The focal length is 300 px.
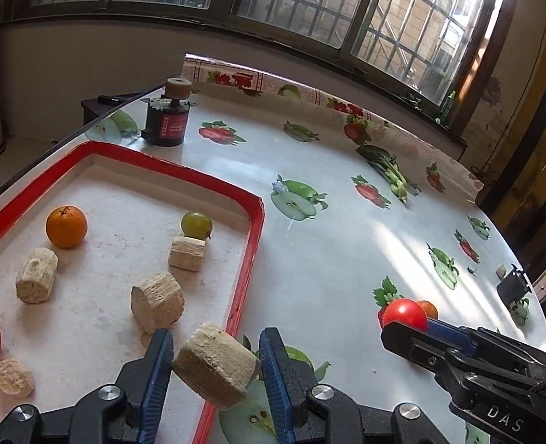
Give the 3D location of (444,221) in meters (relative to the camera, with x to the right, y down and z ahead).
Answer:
(0.376, -0.014, 0.571)

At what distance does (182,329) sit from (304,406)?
0.469 ft

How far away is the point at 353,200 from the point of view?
0.447 m

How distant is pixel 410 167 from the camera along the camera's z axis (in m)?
0.706

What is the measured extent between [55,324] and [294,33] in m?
1.513

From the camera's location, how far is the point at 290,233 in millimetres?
327

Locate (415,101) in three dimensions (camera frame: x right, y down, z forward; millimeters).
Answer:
(743, -617, 1306)

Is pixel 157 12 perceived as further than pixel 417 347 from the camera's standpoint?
Yes

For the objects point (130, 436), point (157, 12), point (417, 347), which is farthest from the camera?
point (157, 12)

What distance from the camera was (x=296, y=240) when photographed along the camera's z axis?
12.60 inches

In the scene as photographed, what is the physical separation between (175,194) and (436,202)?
0.602 m

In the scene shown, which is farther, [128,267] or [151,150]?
[151,150]

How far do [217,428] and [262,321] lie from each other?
9.5cm

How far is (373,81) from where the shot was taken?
131.5 cm

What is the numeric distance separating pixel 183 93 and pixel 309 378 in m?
0.364

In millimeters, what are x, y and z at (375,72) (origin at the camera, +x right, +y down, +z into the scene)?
(539, -749, 1298)

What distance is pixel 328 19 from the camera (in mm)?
1274

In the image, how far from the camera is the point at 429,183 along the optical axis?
715 millimetres

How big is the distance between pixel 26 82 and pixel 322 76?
5.590ft

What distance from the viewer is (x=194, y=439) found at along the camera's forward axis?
0.132m

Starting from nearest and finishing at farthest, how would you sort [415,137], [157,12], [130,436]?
[130,436] < [415,137] < [157,12]

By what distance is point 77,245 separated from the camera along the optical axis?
0.671 ft

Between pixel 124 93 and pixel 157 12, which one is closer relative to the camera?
pixel 157 12
